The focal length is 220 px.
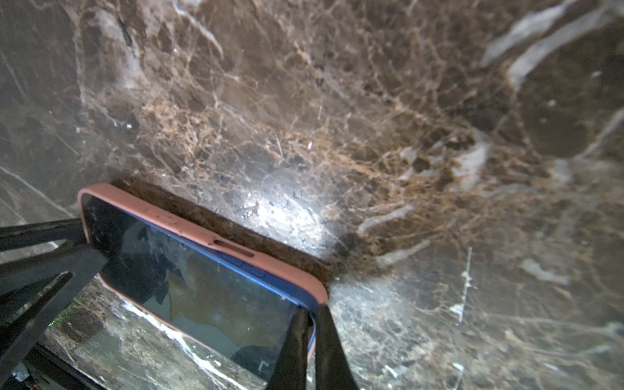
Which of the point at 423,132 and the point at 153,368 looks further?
the point at 153,368

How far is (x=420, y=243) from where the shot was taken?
0.290ft

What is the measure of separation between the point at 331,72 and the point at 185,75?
0.064m

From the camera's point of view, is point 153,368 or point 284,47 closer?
point 284,47

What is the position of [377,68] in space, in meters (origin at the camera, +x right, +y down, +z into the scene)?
(0.022, -0.039, 0.073)

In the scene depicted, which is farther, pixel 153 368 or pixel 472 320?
pixel 153 368

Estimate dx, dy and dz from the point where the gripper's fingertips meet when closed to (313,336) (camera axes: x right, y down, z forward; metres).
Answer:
(0.002, 0.009, 0.003)

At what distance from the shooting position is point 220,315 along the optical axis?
11.6 centimetres

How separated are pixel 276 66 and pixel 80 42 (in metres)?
0.101

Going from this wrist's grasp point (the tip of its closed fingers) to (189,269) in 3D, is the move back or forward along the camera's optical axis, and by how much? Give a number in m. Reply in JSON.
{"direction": "forward", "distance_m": 0.017}

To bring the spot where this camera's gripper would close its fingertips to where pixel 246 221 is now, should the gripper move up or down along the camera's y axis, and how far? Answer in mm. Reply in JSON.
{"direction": "up", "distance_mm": 37}

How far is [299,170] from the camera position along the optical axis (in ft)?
0.305

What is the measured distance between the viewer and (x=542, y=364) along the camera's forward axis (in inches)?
3.55

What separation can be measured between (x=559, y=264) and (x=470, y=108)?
0.202 ft

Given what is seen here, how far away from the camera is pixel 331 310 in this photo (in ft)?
0.368

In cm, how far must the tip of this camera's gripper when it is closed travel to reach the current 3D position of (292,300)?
1.0

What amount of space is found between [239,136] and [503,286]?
0.397 feet

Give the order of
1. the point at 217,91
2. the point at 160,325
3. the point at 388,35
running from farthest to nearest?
the point at 160,325, the point at 217,91, the point at 388,35

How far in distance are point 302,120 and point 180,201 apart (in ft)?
0.264

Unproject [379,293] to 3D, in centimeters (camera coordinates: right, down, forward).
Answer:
(3.1, 4.4, 10.1)

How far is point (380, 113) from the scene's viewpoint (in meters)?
0.077

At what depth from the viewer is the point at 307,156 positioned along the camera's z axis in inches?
3.54

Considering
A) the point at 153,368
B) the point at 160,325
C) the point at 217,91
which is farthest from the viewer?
the point at 153,368

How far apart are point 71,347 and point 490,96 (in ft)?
1.297

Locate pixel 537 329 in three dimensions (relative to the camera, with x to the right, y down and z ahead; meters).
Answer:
(0.089, 0.050, 0.086)

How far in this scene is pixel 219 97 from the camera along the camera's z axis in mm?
92

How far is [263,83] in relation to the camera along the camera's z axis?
0.085m
